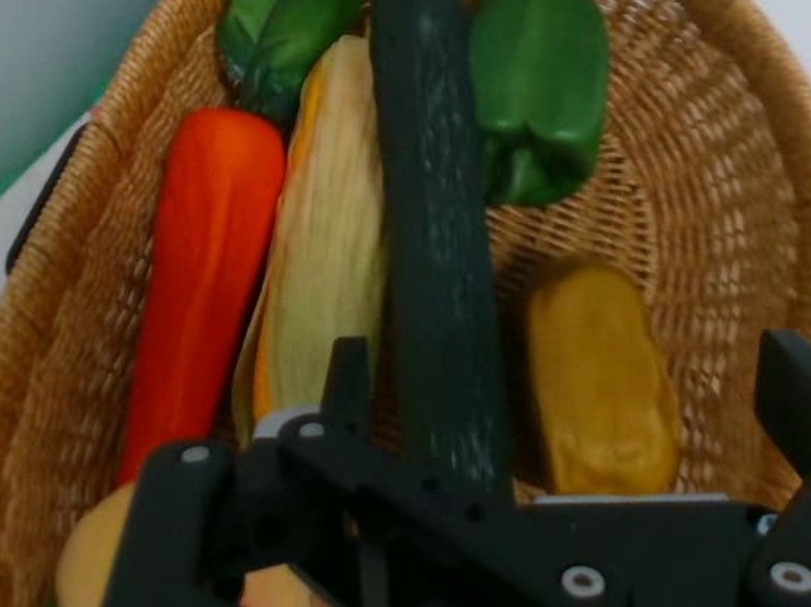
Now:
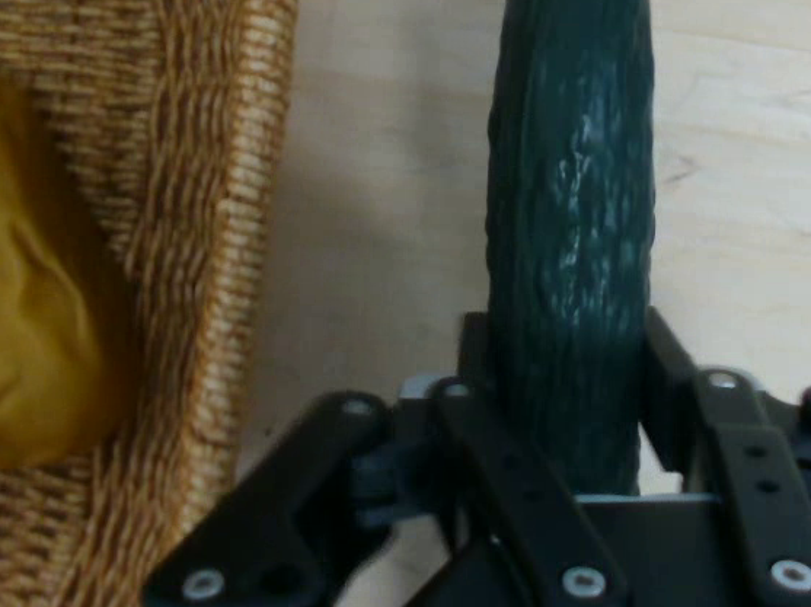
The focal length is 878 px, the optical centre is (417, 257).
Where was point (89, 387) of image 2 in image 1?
[673, 465]
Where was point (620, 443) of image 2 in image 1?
out of view
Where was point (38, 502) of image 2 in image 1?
hidden
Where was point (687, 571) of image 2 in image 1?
on the gripper
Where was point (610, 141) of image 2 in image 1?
out of view
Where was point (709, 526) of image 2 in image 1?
on the gripper
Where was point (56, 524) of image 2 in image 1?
hidden
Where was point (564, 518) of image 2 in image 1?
on the gripper
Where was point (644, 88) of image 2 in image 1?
out of view
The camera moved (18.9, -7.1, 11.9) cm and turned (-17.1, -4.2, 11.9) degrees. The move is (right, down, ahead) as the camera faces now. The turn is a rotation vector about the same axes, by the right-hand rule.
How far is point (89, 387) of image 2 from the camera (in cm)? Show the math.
Same point in image 1: (673, 465)
Lens distortion: small
Without the rotation = (673, 465) rotated by (17.1, 4.2, -11.9) degrees = (750, 138)
Shift in x = 750 - 89 = 661 px
Pixels from centre = 750 - 417 = 333 px
Depth = (focal length * move right - pixels from centre * move ahead) / shift = (878 * 18.9 - 333 * 11.9) / 661 = (16594.2 - 3962.7) / 661 = 12631.5 / 661 = 19.1 cm
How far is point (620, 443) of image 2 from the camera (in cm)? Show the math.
Same point in image 1: out of view, so can't triangulate
Estimated depth ~ 17.0 cm
